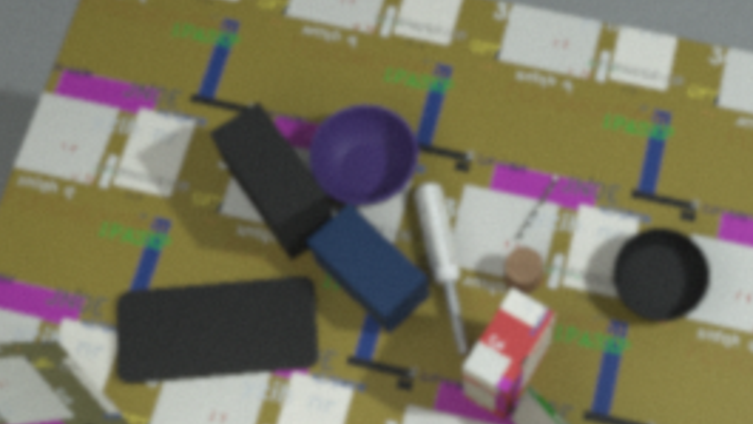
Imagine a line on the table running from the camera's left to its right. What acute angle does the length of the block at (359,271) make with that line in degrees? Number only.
47
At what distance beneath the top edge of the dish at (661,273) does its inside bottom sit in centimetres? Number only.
2
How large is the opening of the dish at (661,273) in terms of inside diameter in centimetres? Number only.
7
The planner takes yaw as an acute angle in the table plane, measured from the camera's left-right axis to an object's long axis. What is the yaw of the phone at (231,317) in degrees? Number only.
3
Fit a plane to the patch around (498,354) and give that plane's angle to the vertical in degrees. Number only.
90
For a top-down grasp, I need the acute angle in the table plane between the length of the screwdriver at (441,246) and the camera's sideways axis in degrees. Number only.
79
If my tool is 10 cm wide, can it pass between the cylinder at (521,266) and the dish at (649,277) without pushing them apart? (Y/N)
N
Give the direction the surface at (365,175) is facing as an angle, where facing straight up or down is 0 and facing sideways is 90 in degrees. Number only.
1
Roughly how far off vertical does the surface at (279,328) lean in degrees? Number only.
90
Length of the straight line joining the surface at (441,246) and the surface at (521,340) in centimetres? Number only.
13
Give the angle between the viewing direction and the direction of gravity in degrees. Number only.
22
